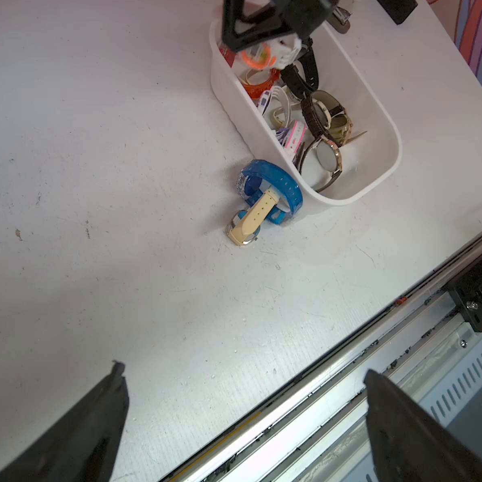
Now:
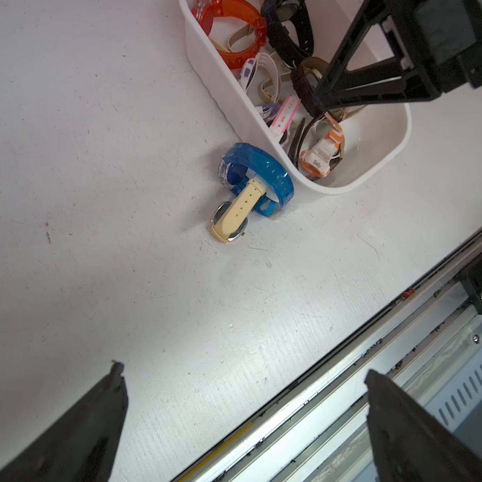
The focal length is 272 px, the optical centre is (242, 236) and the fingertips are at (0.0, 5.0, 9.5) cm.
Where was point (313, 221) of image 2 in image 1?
[317, 231]
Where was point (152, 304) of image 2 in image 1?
[175, 297]
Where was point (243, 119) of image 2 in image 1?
[260, 140]
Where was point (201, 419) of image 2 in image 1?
[216, 403]
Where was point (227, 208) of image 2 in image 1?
[244, 214]
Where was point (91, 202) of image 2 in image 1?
[125, 205]
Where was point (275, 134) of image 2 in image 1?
[288, 153]
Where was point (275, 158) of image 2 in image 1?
[288, 173]
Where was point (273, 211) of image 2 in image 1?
[284, 219]
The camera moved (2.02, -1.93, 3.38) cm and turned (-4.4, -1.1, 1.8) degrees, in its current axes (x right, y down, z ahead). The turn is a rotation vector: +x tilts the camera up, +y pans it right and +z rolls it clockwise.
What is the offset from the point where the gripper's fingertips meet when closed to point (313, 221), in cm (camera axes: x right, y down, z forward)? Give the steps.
Match in image 1: (317, 231)
Lens distortion: small
Without the rotation = (317, 231) rotated by (4.4, 1.1, -1.8) degrees = (322, 207)
Shift in y = 207 - 221 = -14 px
Pixels from centre = 207 - 236 = -29 px
Depth = (focal length × move down - pixels from centre × move ahead) / shift = (272 × (-1.93) - (-29) × 3.38) / (-14) = (-524.96 - (-98.02)) / (-14) = -426.94 / (-14) = 30.5 cm
Right of the camera = (x - centre x) × depth / focal length = (313 - 242) × 30.5 / 272 = 8.0 cm
Down from the camera = (y - centre y) × depth / focal length = (221 - 236) × 30.5 / 272 = -1.7 cm
Offset = (right, down, depth) - fingertips = (8.0, -1.7, 30.5) - (0.0, 5.0, 9.5) = (8.0, -6.7, 21.0) cm
Would closing now pinch that exact spot? no
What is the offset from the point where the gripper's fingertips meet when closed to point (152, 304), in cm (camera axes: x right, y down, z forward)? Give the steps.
Match in image 1: (175, 297)
Lens distortion: small
Without the rotation = (175, 297) rotated by (4.4, 1.1, -1.8) degrees = (183, 277)
Shift in x = 183 - 152 = 31 px
Pixels from centre = 183 - 242 = -59 px
Depth = (focal length × move right - pixels from centre × move ahead) / shift = (272 × 2.02 - (-59) × 3.38) / 31 = (549.44 - (-199.42)) / 31 = 748.86 / 31 = 24.2 cm
Right of the camera ≈ -8.0 cm
Down from the camera ≈ 5.6 cm
Offset = (right, down, depth) - fingertips = (-8.0, 5.6, 24.2) - (0.0, 5.0, 9.5) = (-8.0, 0.6, 14.7) cm
Would closing now pinch that exact spot? no
